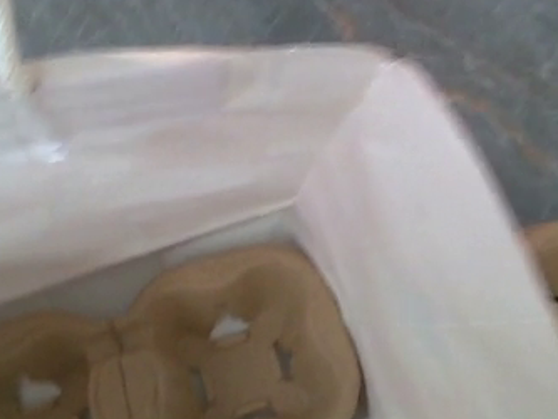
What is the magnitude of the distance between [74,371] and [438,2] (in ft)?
0.985

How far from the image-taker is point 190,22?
38.6cm

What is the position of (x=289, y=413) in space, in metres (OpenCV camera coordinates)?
(0.005, 0.099, 0.335)

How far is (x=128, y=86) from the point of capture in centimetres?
13.1

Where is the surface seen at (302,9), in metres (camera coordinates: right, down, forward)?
(0.014, -0.123, 0.392)

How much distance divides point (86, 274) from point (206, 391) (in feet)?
0.288

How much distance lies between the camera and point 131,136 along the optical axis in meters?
0.161

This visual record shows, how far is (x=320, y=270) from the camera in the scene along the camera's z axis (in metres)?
0.331

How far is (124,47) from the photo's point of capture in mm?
381

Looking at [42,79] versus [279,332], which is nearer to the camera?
[42,79]

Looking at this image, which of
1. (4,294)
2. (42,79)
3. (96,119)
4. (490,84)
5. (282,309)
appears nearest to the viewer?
(42,79)

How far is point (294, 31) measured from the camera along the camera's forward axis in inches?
15.38

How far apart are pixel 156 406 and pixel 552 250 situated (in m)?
0.189

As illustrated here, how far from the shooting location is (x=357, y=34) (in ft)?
1.292

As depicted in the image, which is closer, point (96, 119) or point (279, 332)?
point (96, 119)

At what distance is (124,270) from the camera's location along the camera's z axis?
1.129 ft

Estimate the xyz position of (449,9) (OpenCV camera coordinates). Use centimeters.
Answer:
(10.7, -12.5, 40.1)

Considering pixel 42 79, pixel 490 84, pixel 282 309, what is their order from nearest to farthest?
pixel 42 79 < pixel 282 309 < pixel 490 84

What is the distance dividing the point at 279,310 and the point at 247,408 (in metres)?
0.051

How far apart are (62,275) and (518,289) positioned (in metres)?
0.242

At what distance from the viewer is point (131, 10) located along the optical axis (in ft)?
1.257

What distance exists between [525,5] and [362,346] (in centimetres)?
24.6
